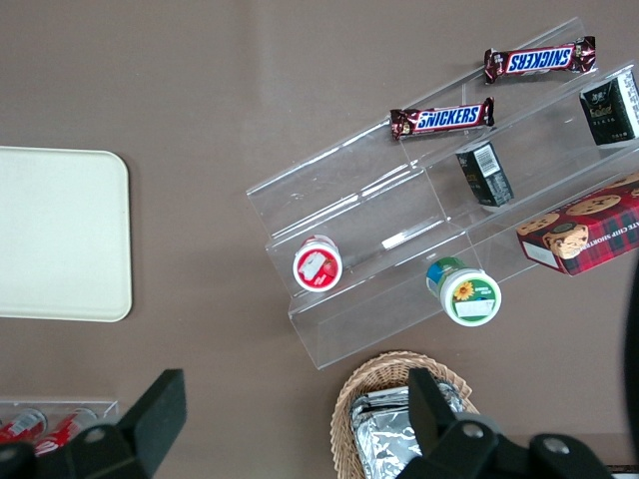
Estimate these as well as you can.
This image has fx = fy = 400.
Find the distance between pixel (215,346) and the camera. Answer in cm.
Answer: about 61.3 cm
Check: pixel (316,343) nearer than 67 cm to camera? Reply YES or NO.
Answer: YES
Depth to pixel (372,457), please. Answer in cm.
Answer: about 53.3 cm
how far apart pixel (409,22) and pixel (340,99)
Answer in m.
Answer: about 0.133 m
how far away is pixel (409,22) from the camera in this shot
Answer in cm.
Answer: about 53.0 cm
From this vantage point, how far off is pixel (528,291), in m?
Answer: about 0.589 m
